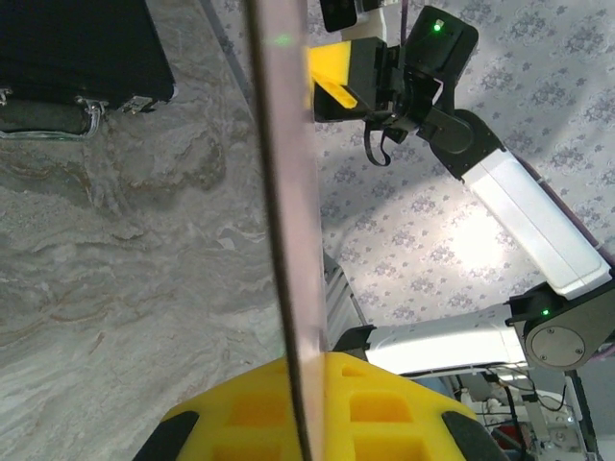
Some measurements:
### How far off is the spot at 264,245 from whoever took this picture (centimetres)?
It's 64.7cm away.

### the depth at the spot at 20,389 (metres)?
Close to 0.301m.

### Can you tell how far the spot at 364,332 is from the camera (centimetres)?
I'd say 56.5cm.

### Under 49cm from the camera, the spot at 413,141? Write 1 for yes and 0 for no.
0

